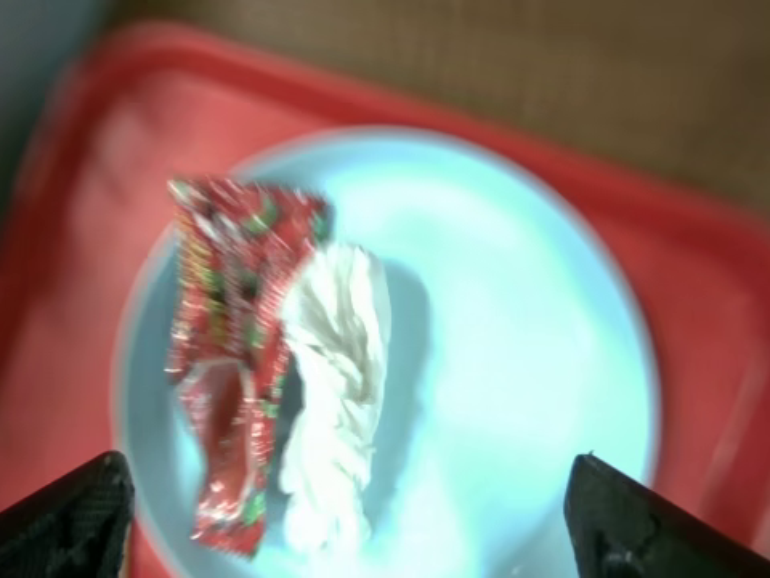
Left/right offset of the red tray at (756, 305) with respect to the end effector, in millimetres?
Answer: Right: 142 millimetres
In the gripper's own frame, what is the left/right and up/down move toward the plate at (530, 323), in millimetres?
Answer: Right: 67 millimetres and down: 21 millimetres
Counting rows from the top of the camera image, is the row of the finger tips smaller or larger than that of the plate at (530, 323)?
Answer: Larger
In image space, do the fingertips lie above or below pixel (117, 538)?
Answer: Above
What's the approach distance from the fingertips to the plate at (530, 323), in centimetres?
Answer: 9.9 centimetres
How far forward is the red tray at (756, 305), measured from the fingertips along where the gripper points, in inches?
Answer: 3.5 inches
